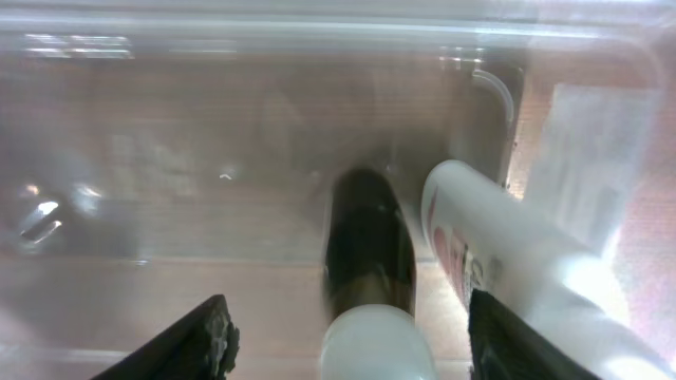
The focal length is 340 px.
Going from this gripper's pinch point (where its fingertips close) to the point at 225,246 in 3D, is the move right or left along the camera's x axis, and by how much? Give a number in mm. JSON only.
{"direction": "left", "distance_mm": 63}

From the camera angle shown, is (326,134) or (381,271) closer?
(381,271)

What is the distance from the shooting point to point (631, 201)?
0.185 m

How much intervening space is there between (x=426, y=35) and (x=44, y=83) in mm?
188

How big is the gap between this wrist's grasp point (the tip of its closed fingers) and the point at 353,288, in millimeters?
12

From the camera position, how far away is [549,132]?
174mm

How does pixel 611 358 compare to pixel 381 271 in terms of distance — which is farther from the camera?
pixel 381 271

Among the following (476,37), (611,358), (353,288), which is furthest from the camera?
(476,37)

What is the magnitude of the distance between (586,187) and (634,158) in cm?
2.6

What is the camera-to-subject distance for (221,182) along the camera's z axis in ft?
0.603

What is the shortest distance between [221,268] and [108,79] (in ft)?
0.379

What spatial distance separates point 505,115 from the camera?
171 mm

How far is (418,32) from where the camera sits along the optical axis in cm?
15.9

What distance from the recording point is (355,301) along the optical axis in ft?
0.325

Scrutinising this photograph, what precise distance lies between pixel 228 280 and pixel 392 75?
0.484ft

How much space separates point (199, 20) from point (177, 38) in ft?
0.044

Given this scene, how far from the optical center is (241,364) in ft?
0.738

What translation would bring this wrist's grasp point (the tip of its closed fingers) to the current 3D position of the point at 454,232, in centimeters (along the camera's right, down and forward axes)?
(4.8, -1.7, 4.3)

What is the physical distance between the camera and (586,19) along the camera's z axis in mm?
157

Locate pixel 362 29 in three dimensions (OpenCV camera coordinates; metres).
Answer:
(0.013, -0.074, 0.159)

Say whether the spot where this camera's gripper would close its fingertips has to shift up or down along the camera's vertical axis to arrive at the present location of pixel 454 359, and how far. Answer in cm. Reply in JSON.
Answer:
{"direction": "down", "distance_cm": 7.7}

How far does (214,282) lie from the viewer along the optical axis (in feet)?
0.671

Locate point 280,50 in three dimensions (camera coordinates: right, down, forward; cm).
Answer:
(-2.6, -6.6, 16.2)

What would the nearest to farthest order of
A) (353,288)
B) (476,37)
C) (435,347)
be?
(353,288) → (476,37) → (435,347)

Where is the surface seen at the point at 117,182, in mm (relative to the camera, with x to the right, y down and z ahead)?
(-118, -4, 185)

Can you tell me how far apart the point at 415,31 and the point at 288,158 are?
0.285 ft
